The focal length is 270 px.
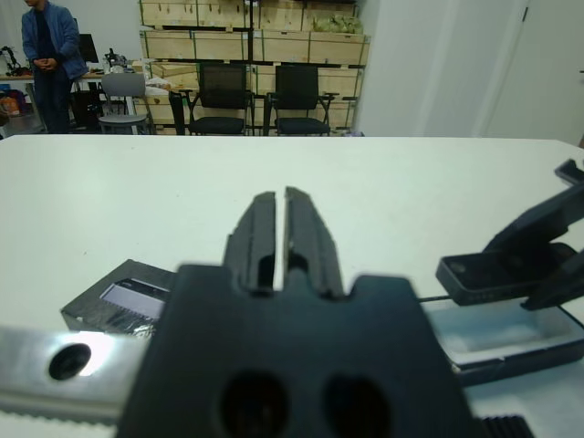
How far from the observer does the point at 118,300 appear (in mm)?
165

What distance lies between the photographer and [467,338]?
17.7 cm

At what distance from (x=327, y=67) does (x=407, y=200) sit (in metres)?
2.54

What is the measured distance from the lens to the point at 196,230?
287 millimetres

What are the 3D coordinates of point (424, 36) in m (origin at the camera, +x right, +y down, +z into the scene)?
(1.226, -1.539, 2.224)

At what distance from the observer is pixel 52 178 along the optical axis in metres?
0.39

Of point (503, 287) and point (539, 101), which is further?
point (539, 101)

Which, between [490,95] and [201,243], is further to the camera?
[490,95]

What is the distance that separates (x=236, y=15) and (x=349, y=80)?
1176 millimetres

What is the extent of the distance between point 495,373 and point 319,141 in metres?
0.51

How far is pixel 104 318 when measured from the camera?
0.506 ft

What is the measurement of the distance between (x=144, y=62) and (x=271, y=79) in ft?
4.09

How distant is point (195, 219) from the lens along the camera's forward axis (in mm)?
306

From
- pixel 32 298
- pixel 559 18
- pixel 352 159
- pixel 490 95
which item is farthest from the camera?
pixel 490 95

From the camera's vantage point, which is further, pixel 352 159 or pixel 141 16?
pixel 141 16

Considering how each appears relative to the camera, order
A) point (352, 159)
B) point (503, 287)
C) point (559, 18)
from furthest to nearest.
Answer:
1. point (559, 18)
2. point (352, 159)
3. point (503, 287)

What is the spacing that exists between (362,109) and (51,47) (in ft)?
8.46

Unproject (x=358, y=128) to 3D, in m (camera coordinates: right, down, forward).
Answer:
(0.782, -0.906, 2.629)

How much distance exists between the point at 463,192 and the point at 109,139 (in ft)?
2.13

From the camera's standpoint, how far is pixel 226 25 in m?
2.46

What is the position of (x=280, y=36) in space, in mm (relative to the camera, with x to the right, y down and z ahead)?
(22, -1648, 2392)

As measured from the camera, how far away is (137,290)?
0.17m

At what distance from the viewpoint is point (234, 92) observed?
2292mm
